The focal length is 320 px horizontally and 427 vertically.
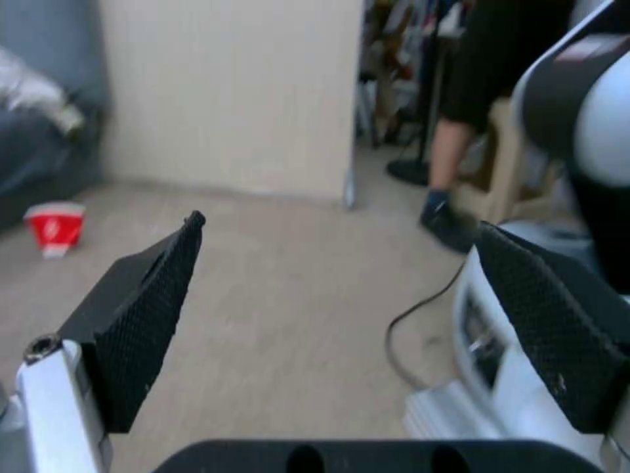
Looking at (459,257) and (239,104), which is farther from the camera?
(239,104)

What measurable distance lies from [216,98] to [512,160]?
1191mm

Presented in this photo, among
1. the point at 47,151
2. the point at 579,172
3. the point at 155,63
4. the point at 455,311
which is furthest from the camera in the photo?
the point at 155,63

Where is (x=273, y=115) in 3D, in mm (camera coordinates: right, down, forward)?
(-200, -409, 1445)

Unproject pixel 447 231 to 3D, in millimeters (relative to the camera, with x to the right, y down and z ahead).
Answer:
(483, -17, 1202)

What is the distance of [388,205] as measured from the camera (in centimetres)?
152.1

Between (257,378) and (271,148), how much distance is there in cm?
97.9

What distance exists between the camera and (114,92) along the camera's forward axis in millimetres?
1410

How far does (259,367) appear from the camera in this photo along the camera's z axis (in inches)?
27.32

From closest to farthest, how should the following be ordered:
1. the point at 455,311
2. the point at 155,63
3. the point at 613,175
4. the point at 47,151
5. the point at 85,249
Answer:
the point at 613,175, the point at 455,311, the point at 85,249, the point at 47,151, the point at 155,63

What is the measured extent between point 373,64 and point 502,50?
154.8cm

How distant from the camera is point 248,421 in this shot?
0.589 metres

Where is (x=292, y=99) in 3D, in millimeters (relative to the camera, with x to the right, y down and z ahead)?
(-116, -459, 1426)

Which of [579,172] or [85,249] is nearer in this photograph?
[579,172]

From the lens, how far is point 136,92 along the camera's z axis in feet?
4.633

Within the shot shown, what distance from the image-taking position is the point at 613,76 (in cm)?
40.1

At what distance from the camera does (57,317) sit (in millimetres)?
768

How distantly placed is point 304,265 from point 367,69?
5.916 ft

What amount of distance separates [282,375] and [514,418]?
1.392 ft

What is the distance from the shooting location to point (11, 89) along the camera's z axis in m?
1.107

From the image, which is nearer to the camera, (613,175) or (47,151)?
(613,175)

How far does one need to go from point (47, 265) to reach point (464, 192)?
4.638ft

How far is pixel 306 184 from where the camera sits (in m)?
1.536
